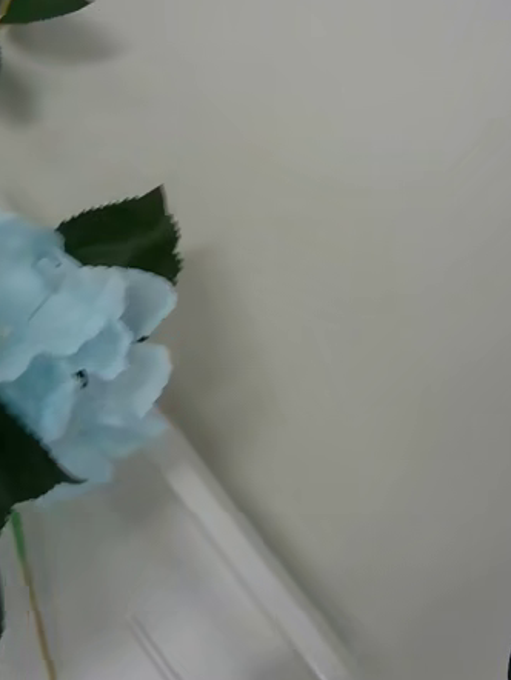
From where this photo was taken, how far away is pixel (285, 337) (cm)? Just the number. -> 33
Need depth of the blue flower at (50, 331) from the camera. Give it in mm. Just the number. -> 210
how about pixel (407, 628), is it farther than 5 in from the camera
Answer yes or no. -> Yes.
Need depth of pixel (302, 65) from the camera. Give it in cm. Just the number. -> 34
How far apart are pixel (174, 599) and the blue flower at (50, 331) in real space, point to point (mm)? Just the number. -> 165
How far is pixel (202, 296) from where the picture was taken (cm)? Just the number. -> 33
